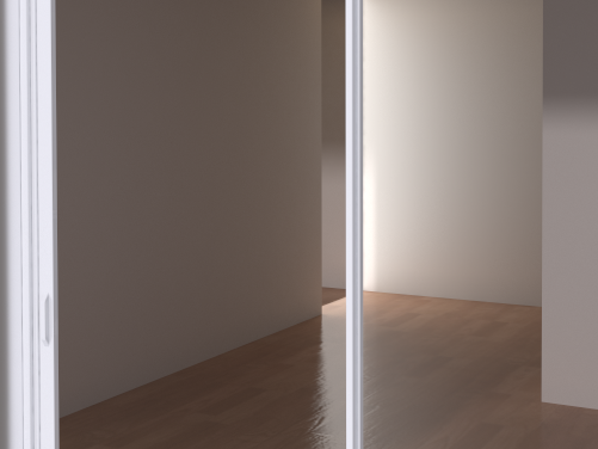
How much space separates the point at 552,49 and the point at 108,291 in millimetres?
2853

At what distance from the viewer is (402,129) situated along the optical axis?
9559mm

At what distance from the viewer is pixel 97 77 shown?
5846mm

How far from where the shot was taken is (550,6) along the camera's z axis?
19.7 ft

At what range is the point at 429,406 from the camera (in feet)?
20.0

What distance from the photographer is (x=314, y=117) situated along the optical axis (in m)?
8.45

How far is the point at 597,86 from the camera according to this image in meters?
5.94

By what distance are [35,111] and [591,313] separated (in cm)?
376

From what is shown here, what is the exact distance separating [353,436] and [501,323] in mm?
5670

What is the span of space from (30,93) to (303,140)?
16.4 ft

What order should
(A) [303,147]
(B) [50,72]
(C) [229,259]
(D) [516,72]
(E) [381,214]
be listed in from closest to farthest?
(B) [50,72] → (C) [229,259] → (A) [303,147] → (D) [516,72] → (E) [381,214]

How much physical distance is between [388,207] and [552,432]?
4.22 meters

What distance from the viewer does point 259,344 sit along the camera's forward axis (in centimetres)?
759

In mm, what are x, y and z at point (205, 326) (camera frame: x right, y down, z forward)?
(-620, 675, 7074)

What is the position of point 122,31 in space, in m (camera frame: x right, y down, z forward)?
(-1.02, -1.12, 6.04)

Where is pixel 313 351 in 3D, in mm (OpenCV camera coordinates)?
(91, 866, 7398)

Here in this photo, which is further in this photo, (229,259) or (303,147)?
(303,147)

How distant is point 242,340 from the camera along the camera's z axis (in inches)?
297

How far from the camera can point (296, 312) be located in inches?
327

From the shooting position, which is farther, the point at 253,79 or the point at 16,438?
the point at 253,79

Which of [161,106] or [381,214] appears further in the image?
[381,214]

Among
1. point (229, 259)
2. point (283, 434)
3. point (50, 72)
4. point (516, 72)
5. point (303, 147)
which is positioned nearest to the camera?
point (50, 72)

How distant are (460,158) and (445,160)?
0.13m
